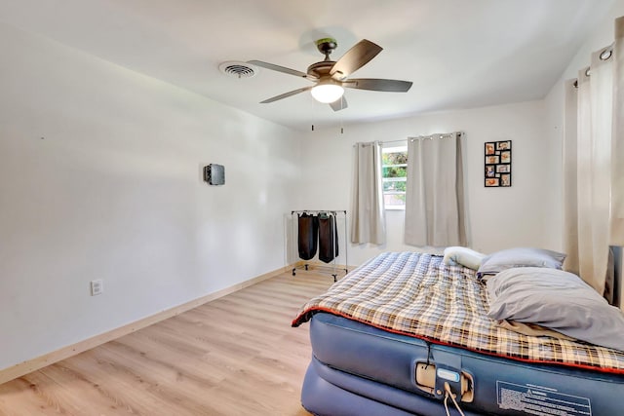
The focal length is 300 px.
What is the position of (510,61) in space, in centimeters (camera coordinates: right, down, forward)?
(171, -126, 254)

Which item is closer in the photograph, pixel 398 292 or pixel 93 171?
pixel 398 292

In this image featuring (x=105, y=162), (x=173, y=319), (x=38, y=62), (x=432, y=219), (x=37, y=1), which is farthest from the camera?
(x=432, y=219)

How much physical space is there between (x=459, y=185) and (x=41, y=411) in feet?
14.7

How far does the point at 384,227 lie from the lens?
451cm

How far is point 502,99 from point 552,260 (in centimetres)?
236

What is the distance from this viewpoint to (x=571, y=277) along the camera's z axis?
1.60 m

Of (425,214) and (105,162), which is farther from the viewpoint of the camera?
(425,214)

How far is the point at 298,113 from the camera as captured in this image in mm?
4031

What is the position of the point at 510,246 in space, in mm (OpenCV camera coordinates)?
(2566, 504, 3816)

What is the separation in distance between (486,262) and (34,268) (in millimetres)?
3309

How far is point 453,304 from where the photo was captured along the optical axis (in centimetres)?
167

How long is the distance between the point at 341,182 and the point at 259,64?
308 cm

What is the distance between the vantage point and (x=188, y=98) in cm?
321

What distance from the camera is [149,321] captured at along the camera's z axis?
2846mm

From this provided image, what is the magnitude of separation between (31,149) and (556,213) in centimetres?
465

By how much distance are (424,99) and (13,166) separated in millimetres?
3818

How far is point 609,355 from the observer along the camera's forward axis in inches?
43.2

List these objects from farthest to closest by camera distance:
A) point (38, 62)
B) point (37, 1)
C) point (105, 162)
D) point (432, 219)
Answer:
point (432, 219)
point (105, 162)
point (38, 62)
point (37, 1)

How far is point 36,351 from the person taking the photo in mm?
2109

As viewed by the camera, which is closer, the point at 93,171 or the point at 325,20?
the point at 325,20

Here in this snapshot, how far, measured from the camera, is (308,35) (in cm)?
209

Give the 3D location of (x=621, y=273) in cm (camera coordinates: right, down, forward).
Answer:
(174, 37, 166)
